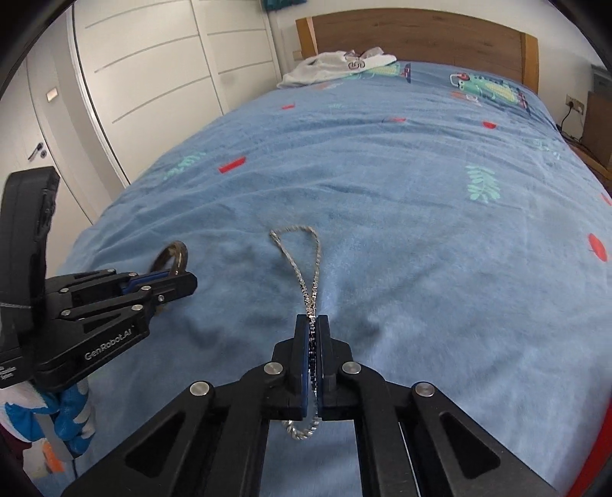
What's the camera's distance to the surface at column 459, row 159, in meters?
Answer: approx. 0.256 meters
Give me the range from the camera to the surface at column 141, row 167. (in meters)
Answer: approx. 0.831 meters
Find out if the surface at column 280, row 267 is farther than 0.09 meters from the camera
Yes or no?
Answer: yes
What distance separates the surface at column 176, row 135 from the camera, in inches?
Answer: approx. 36.8 inches
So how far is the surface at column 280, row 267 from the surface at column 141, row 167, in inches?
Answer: approx. 43.5 inches
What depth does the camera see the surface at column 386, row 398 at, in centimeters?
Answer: approx. 6.1 centimeters
